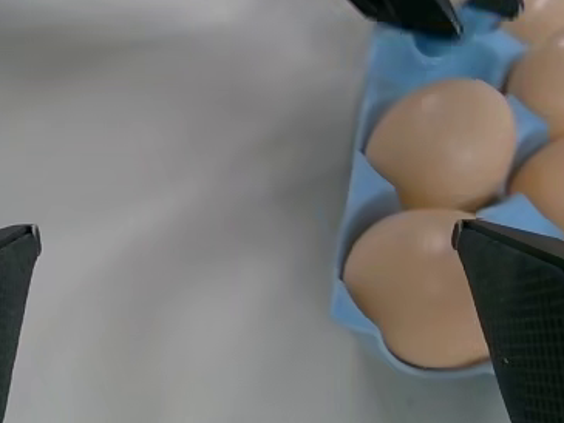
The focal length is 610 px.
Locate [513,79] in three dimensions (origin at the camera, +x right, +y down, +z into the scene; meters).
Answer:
(0.077, -0.044, 0.211)

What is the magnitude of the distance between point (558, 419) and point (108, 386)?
0.125 m

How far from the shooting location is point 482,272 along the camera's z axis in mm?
98

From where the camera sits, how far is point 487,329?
9.9 centimetres

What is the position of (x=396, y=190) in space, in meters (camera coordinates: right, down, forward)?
(0.032, -0.006, 0.177)

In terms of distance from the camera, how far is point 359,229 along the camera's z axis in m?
0.171

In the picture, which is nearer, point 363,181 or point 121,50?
point 363,181

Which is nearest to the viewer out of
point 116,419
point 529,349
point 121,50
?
point 529,349

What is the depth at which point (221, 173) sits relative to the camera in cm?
22.9

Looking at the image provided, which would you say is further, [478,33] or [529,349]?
[478,33]

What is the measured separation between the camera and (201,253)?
8.05 inches

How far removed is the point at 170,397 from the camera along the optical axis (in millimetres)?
171

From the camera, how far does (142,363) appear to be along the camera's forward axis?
17.6 centimetres

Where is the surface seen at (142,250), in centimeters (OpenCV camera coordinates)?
(-4.7, 1.3, 20.1)

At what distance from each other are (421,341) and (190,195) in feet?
0.337

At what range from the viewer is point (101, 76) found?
0.254m

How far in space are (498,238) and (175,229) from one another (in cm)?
13.4

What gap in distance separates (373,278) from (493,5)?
12.4cm

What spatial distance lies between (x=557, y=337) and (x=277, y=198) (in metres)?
0.154

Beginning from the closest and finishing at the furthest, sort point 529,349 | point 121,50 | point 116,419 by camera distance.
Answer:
point 529,349 < point 116,419 < point 121,50

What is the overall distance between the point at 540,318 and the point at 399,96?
0.421 ft

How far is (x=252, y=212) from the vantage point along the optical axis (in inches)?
8.68
